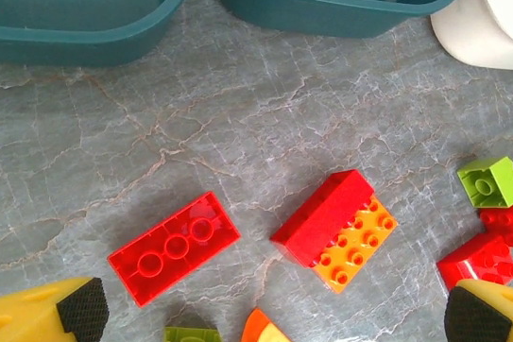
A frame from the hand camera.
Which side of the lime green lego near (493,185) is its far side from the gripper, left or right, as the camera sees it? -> Right.
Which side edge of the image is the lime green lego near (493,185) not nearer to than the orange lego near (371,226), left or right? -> Left.
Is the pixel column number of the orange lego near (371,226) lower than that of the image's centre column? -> No.
